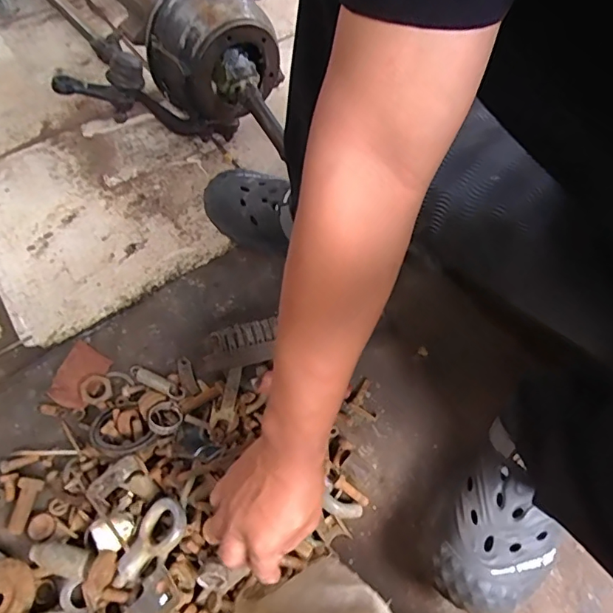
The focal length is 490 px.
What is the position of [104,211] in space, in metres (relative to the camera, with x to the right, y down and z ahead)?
(-0.307, -0.144, 0.737)

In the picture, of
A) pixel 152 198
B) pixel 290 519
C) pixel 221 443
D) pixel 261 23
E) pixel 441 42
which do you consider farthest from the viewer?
pixel 152 198

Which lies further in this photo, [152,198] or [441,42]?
[152,198]

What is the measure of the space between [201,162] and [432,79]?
0.60m

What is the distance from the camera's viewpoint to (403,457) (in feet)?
1.80

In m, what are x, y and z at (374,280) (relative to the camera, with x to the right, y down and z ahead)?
(0.045, -0.017, 0.323)

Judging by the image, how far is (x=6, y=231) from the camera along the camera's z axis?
0.72 m

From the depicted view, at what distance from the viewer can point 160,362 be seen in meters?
0.59

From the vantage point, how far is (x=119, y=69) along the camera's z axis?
1.981 feet

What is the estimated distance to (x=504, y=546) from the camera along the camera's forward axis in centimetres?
45.0

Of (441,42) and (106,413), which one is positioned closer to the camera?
(441,42)

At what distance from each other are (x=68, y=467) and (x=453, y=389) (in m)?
0.44

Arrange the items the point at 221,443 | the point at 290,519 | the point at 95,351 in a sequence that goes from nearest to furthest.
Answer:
the point at 290,519 → the point at 221,443 → the point at 95,351

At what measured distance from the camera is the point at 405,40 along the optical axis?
23.6 centimetres

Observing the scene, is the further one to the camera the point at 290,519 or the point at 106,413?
the point at 106,413

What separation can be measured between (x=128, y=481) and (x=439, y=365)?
1.247ft

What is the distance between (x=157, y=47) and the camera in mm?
660

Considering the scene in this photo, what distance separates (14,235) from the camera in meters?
0.71

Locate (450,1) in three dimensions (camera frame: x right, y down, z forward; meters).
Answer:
(0.067, -0.141, 0.225)

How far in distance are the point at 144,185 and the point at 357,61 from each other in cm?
58.6

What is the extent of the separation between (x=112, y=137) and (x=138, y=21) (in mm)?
181

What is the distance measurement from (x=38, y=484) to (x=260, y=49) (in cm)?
61.1

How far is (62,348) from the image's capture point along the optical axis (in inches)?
23.91
